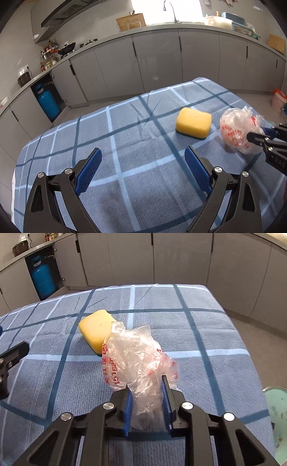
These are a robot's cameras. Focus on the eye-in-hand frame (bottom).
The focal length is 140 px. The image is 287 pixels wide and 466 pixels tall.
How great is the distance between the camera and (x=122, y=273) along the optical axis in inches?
44.40

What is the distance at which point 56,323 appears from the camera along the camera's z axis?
251 millimetres

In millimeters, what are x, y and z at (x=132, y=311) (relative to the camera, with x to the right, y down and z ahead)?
(-21, -73, 258)

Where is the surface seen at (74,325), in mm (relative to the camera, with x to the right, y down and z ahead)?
(-131, -45, 240)

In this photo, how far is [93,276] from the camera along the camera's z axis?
50.42 inches

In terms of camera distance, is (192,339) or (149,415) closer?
(149,415)

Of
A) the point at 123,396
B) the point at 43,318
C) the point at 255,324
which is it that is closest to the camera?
the point at 123,396

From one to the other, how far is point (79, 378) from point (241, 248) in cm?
106.6

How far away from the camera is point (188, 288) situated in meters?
0.313

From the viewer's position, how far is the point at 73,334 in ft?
0.737

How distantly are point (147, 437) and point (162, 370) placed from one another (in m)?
0.073

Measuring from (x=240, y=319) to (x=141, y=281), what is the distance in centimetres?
90.5

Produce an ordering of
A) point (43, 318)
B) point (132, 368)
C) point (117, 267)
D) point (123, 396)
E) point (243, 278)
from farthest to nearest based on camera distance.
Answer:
point (117, 267) > point (243, 278) > point (43, 318) > point (132, 368) > point (123, 396)

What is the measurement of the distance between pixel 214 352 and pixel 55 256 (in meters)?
1.990

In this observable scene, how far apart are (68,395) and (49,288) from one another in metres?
1.890

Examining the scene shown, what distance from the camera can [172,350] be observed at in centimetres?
19.2

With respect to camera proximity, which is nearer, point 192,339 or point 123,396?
point 123,396

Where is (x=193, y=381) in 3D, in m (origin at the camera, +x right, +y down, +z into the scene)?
(0.060, 0.039, 0.159)

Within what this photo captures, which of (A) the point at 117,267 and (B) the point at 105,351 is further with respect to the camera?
(A) the point at 117,267

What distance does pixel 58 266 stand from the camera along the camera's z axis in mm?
1332

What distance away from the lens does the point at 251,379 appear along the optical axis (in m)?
0.148

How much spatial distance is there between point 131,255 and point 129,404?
1.189 metres

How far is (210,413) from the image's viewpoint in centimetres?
13.0
